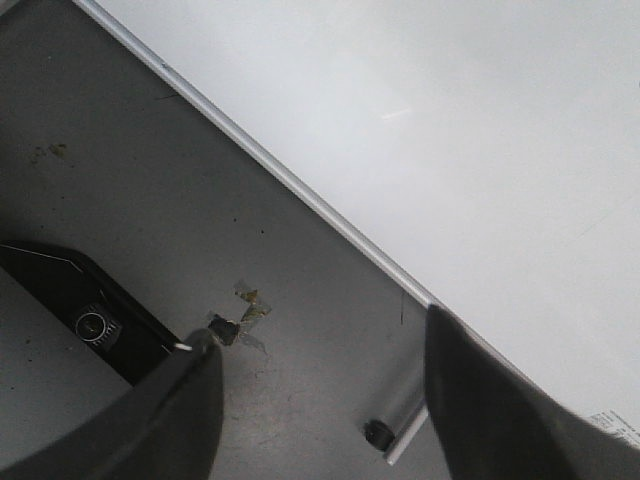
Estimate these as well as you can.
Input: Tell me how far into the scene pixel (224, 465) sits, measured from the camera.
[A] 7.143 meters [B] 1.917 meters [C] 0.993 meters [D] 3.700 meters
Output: [C]
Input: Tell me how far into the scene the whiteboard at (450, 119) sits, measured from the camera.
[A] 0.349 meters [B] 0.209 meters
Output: [A]
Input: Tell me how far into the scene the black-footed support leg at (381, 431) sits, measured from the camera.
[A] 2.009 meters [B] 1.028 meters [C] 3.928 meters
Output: [B]
